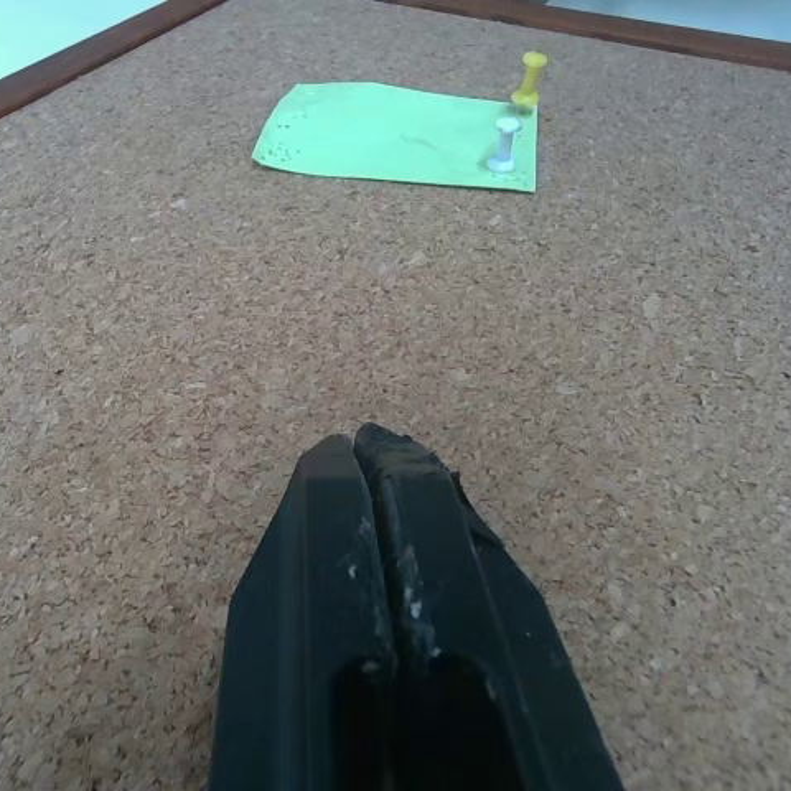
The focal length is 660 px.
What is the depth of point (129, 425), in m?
0.117
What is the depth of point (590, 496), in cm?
10.6
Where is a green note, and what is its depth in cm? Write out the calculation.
Pixel: (396, 134)
Endpoints: (268, 123), (536, 144)
Size in the image = sqrt((536 - 268)**2 + (144 - 123)**2) = 269 px
Actual size ~ 7.5 cm
Depth = focal length * actual size / size in the image = 660 * 7.5 / 269 = 18.4 cm
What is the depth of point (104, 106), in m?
0.196
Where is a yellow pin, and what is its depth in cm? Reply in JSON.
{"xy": [531, 74], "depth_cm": 18.5}
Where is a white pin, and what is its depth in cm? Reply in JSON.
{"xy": [503, 142], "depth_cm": 16.8}
